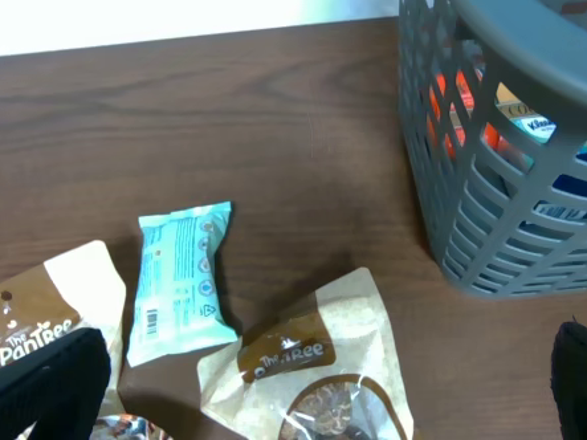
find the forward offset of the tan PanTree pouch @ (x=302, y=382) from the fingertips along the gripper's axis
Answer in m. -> 0.134 m.
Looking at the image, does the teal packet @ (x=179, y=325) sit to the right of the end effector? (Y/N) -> N.
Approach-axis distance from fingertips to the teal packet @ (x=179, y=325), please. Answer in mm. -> 182 mm.
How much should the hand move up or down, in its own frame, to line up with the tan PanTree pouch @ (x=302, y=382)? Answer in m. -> 0.162 m down.
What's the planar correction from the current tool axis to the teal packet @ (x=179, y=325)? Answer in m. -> 0.099 m left and 0.156 m down.
